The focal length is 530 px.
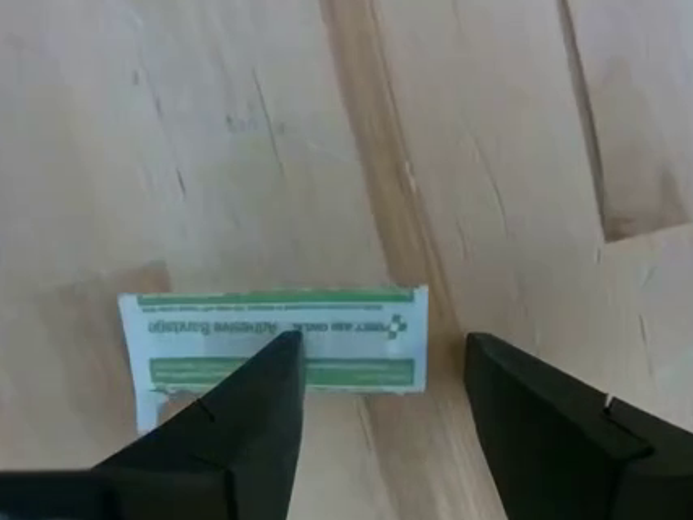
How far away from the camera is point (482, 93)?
9.0cm

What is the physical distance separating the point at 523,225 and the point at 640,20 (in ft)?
0.126

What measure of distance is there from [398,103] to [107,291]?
61 mm

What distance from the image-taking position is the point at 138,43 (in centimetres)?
8.8

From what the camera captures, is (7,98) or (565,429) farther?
(7,98)

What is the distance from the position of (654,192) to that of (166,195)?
0.280ft

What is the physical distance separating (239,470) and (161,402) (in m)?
0.044

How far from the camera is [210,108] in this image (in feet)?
0.294

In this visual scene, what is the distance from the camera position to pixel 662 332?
0.315ft

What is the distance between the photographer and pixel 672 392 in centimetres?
9.8

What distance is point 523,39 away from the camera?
8.8cm

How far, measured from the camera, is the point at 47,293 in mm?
94

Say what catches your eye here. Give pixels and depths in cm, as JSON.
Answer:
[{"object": "single pale green-striped strip packet", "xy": [361, 346], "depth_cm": 9.6}]

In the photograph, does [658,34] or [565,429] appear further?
[658,34]

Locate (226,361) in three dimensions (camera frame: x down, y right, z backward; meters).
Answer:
(0.019, -0.022, -0.096)

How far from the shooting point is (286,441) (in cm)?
8.3

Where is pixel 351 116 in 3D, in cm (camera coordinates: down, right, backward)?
(-2.4, 0.1, -9.0)
